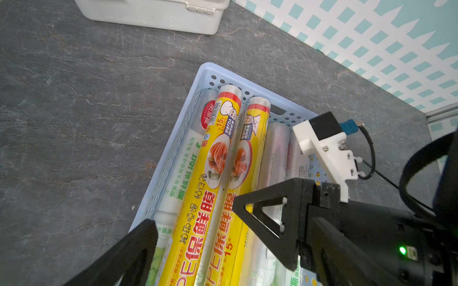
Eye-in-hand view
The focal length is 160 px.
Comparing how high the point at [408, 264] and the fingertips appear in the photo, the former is lower.
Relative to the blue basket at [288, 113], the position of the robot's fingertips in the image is lower.
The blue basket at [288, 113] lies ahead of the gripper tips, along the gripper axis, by 21.3 cm.
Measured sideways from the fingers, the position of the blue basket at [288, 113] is 10.4 cm right.
